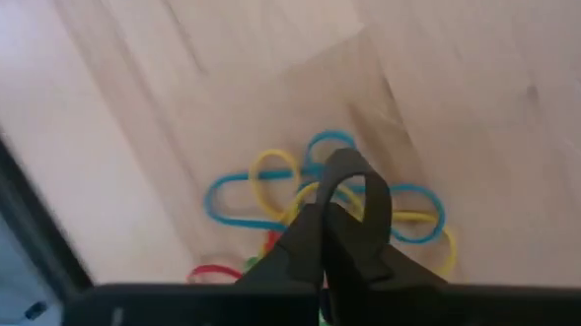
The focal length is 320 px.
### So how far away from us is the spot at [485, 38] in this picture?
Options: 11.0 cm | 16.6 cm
11.0 cm

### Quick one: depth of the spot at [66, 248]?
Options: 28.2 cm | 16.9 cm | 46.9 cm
16.9 cm

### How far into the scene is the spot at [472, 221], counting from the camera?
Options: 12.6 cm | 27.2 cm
12.6 cm

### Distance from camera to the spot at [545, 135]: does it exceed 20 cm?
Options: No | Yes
No

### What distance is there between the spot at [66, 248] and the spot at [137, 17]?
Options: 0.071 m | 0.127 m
0.127 m

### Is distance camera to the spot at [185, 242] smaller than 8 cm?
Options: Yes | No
No

